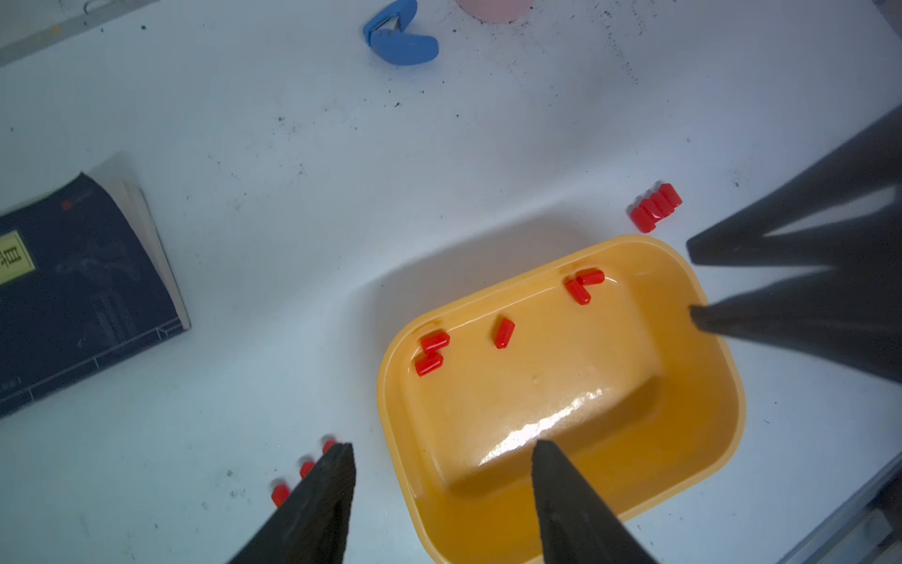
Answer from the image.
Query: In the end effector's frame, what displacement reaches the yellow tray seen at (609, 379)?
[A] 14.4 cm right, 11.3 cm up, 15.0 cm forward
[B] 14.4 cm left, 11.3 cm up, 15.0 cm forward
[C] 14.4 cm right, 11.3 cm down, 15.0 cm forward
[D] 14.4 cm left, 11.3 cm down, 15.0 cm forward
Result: [C] 14.4 cm right, 11.3 cm down, 15.0 cm forward
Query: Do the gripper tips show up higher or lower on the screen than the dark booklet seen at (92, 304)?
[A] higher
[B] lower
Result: [B] lower
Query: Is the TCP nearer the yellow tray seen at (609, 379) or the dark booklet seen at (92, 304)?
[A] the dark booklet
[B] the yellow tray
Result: [B] the yellow tray
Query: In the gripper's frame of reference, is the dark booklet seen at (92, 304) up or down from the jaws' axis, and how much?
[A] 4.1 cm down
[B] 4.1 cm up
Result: [A] 4.1 cm down
